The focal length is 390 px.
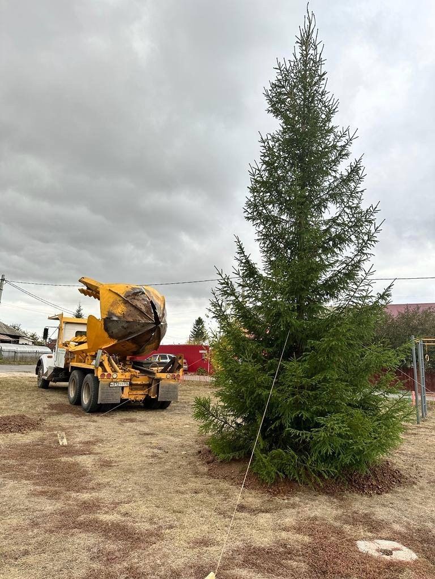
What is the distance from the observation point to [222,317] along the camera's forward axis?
5793 mm

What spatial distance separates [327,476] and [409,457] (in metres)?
3.12

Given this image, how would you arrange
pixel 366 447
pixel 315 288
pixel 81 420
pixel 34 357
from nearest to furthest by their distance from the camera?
pixel 366 447
pixel 315 288
pixel 81 420
pixel 34 357

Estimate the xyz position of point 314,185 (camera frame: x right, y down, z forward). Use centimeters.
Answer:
(151, -162, 609)

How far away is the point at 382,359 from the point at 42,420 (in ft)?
26.1

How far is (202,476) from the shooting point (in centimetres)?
561

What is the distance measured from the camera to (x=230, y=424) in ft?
19.7

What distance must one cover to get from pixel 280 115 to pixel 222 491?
18.8 feet

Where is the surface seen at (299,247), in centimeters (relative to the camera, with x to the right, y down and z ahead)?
(123, -63, 580)

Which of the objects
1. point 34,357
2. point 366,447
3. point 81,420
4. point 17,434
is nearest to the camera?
point 366,447

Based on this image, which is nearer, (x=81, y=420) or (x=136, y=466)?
(x=136, y=466)

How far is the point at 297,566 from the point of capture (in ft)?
10.5

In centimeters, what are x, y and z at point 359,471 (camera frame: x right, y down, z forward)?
(192, 247, 528)

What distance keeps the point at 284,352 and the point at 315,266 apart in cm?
131

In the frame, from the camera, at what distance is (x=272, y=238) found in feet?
20.1

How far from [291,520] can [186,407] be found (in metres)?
9.39

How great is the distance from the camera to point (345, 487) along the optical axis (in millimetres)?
5242

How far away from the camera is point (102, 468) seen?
5.79 meters

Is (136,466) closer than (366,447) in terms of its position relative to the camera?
No

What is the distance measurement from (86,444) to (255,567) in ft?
16.4

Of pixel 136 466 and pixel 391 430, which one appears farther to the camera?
pixel 136 466

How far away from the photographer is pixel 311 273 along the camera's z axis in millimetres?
5426

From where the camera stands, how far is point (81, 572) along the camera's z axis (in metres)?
3.00
